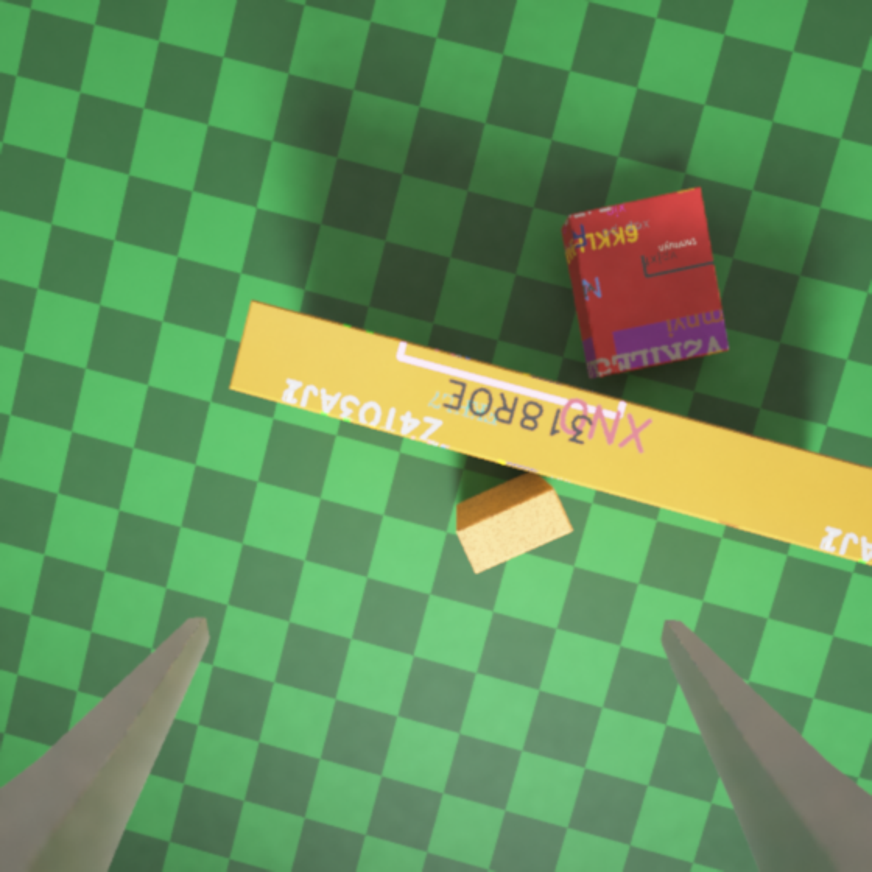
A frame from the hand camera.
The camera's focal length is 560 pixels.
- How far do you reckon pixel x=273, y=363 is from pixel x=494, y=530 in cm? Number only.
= 11
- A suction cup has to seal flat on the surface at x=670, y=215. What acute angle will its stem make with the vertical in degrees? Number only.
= 0
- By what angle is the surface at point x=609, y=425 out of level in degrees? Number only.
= 0
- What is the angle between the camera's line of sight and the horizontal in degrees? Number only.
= 86
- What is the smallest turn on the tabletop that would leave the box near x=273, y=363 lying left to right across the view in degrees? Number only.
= 15
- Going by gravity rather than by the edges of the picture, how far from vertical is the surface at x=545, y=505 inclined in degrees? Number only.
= 90
